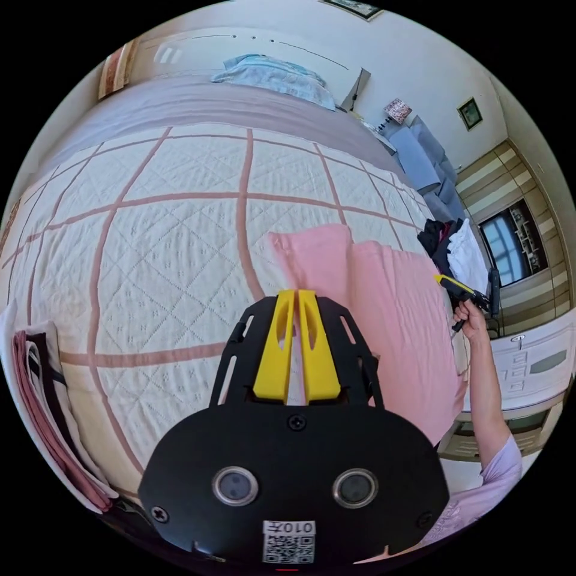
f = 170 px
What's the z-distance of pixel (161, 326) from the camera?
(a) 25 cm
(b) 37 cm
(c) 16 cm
(c) 16 cm
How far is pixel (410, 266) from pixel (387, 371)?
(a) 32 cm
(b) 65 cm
(a) 32 cm
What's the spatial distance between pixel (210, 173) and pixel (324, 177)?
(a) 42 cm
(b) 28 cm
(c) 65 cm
(b) 28 cm
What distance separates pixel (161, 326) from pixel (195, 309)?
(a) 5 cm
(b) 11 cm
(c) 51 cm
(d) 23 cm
(a) 5 cm
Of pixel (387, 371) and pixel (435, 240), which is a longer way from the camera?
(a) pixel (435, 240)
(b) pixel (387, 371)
(a) pixel (435, 240)
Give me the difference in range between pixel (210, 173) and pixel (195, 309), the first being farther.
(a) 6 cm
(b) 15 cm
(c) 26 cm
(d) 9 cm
(a) 6 cm
